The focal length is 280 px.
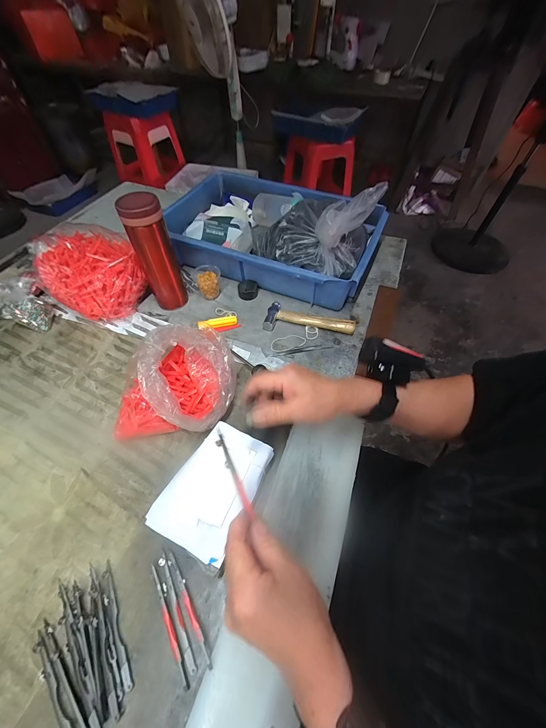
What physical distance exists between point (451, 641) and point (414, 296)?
1574mm

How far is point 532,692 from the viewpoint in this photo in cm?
14.4

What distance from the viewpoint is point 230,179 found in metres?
0.707

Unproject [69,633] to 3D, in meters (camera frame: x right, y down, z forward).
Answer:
(-0.196, 0.260, 0.273)

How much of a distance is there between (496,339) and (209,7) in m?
2.105

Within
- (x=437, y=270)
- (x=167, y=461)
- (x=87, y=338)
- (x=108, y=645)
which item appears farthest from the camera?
(x=437, y=270)

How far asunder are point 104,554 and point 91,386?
0.773 feet

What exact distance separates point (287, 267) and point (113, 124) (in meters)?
2.005

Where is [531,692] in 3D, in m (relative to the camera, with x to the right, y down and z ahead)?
(0.132, 0.167, 0.144)

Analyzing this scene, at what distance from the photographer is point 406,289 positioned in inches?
60.92

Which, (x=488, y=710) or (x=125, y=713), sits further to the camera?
(x=125, y=713)

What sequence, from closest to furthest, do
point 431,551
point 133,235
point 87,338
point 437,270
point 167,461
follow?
point 431,551 → point 167,461 → point 133,235 → point 87,338 → point 437,270

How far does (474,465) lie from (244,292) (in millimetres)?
440

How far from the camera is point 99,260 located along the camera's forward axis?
48.2 centimetres

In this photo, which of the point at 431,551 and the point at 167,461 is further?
the point at 167,461

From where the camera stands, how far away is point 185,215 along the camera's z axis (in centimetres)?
69.3

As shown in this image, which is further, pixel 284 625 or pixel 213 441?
pixel 213 441

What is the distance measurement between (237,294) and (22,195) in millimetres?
2385

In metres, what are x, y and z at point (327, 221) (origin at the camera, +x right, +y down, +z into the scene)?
(0.080, -0.210, 0.418)

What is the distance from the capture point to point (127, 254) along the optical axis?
0.506 m

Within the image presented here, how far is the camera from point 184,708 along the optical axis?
0.249 meters

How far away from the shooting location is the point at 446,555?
215mm

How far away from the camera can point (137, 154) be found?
1732 mm
